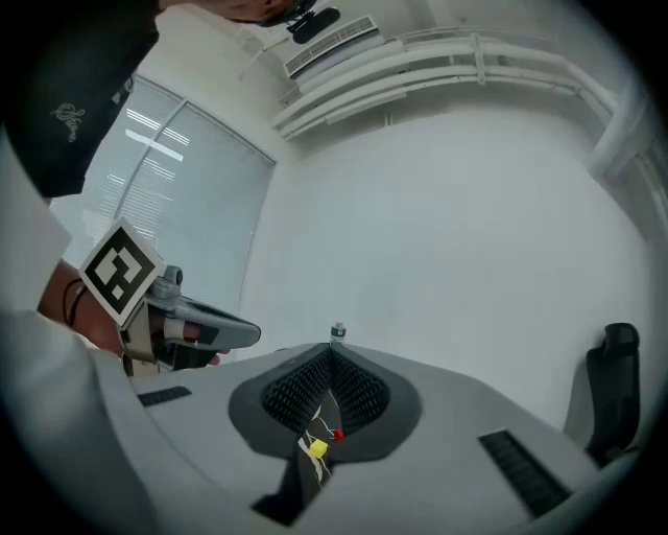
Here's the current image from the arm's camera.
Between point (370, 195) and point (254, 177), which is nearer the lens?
Point (370, 195).
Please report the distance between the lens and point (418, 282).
81.1 centimeters.
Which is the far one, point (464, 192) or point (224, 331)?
Point (464, 192).
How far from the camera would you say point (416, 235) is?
86.7 centimeters.
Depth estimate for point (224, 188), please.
111.1 centimeters.
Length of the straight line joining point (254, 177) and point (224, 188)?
32.9 centimeters.
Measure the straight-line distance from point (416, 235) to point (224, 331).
98.0 centimeters.
